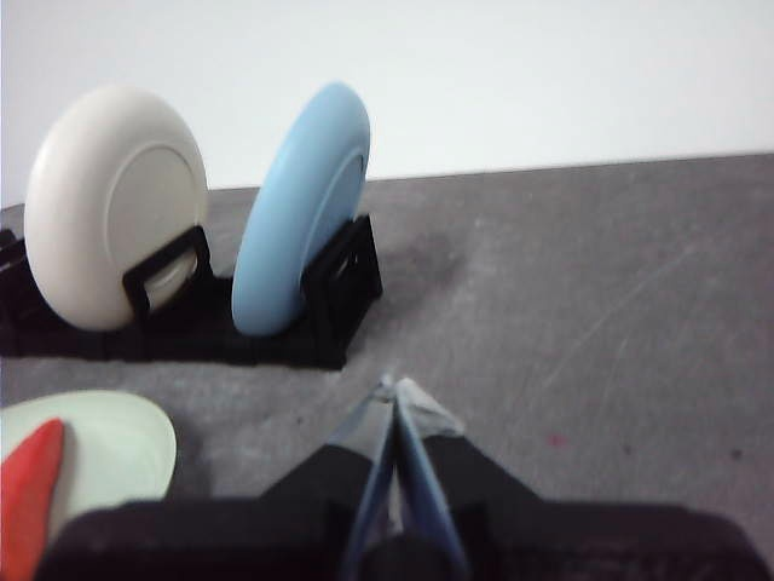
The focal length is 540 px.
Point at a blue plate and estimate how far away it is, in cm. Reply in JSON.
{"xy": [312, 184], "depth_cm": 32.5}
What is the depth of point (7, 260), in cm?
47.5
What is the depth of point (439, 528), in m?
0.081
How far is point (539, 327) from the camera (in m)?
0.411
